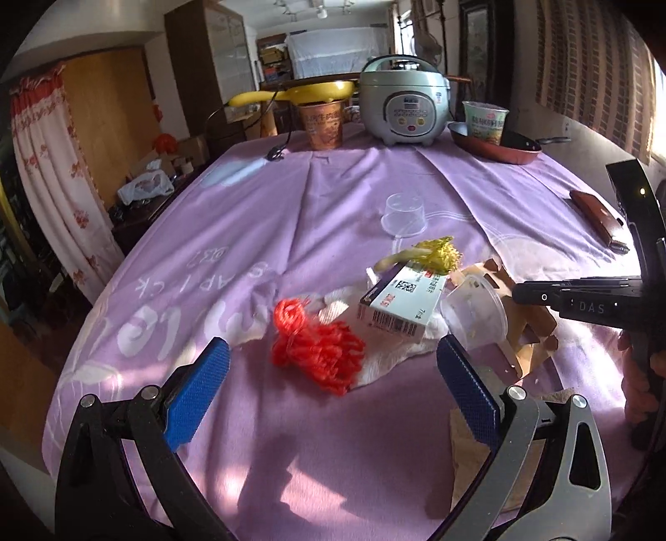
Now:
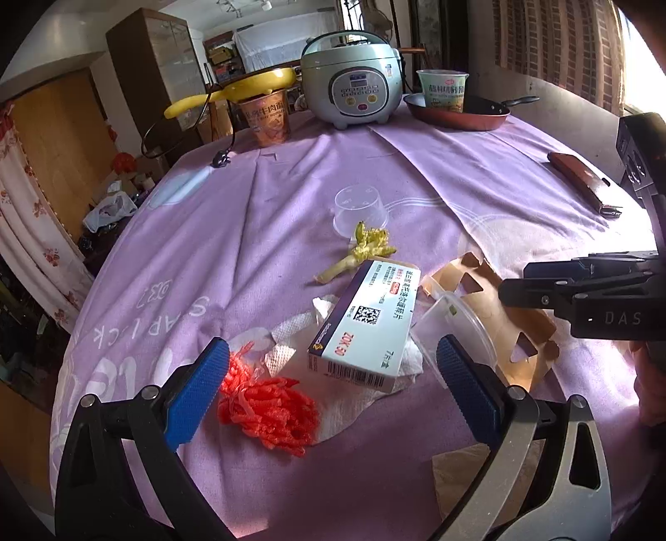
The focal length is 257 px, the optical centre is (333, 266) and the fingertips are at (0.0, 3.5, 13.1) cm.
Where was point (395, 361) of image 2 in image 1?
[426, 316]
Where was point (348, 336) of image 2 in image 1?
[391, 296]
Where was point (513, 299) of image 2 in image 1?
[522, 298]
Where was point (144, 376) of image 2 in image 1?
[189, 324]
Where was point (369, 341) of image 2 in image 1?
[407, 301]
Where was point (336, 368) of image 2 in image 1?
[380, 317]
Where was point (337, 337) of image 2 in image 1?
[382, 295]
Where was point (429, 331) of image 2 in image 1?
[454, 305]
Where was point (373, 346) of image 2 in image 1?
[410, 305]
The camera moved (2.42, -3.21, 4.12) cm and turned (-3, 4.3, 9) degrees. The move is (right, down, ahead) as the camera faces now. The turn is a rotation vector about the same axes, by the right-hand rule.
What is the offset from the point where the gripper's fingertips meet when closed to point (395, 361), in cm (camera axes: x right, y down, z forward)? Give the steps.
Same point in image 1: (426, 316)
Lens distortion: small
Corrected for the turn = (426, 316) rotated by (3, -4.3, -9) degrees = (410, 288)
Parallax in y = 288 - 361 = -73 px
Pixels from centre = 288 - 266 = 22 px
Depth = (focal length * move down - pixels from centre * move ahead) / parallax = (257 * (-3.21) - 22 * 4.12) / (-73) = (-824.97 - 90.64) / (-73) = -915.61 / (-73) = 12.5 cm
Right of the camera ≈ 3.2 cm
Down from the camera ≈ 5.0 cm
From the fingertips = (right, down, depth) - fingertips = (3.2, 5.0, 12.5) - (0.0, 3.5, 13.1) = (3.2, 1.5, -0.6) cm
Would closing now pinch that exact spot? maybe
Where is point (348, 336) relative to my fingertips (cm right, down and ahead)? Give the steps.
Same point in image 1: (391, 296)
Lens distortion: small
Corrected for the turn = (391, 296) rotated by (3, -4.3, -9) degrees = (374, 274)
Parallax in y = 274 - 336 = -62 px
Pixels from centre = 274 - 266 = 8 px
Depth = (focal length * move down - pixels from centre * move ahead) / parallax = (257 * (-3.21) - 8 * 4.12) / (-62) = (-824.97 - 32.96) / (-62) = -857.93 / (-62) = 13.8 cm
Right of the camera = (x - centre x) * depth / focal length = (348 - 333) * 13.8 / 257 = 0.8 cm
Down from the camera = (y - centre y) * depth / focal length = (336 - 266) * 13.8 / 257 = 3.8 cm
From the fingertips = (right, down, depth) - fingertips = (0.8, 3.8, 13.8) - (0.0, 3.5, 13.1) = (0.8, 0.3, 0.7) cm
Would closing now pinch that exact spot? maybe
